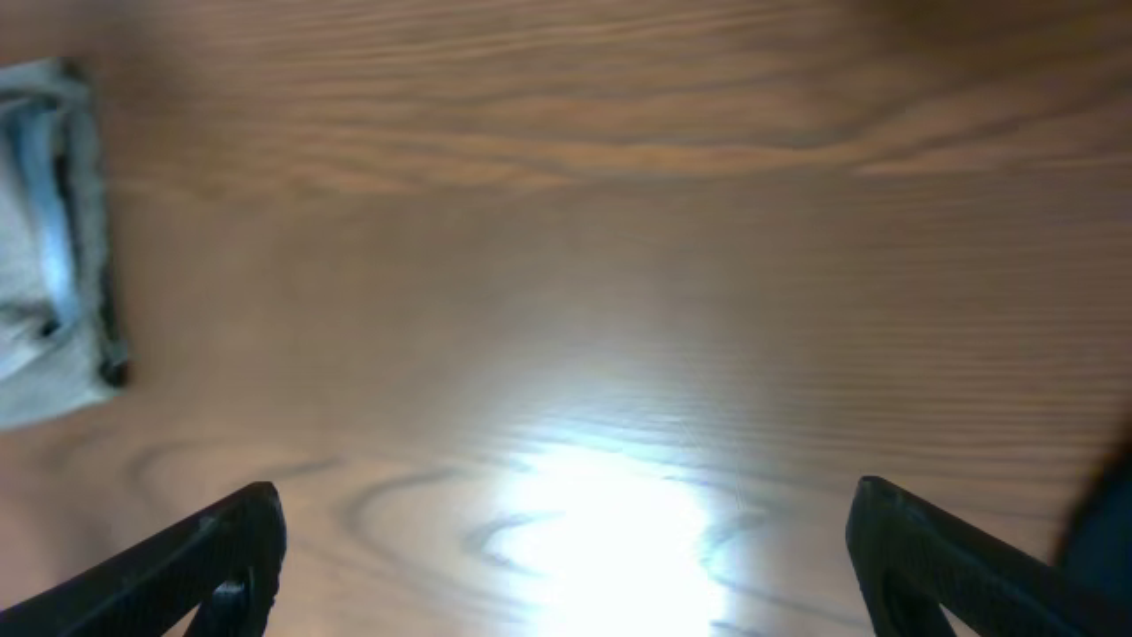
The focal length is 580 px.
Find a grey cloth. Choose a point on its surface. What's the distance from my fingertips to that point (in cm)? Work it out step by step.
Where the fingertips would meet: at (559, 526), depth ~ 9.5 cm
Grey cloth: at (61, 345), depth ~ 42.2 cm
Forward = object depth - fingertip depth = 42.2 - 9.5 = 32.7 cm
Right of the fingertips ~ -37.1 cm
Down from the fingertips ~ -1.2 cm
Total distance = sqrt(forward**2 + right**2 + down**2) = sqrt(32.7**2 + (-37.1)**2 + (-1.2)**2) = 49.5 cm
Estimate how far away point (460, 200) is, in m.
0.351
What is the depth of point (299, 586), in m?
0.414
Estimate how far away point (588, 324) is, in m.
0.332
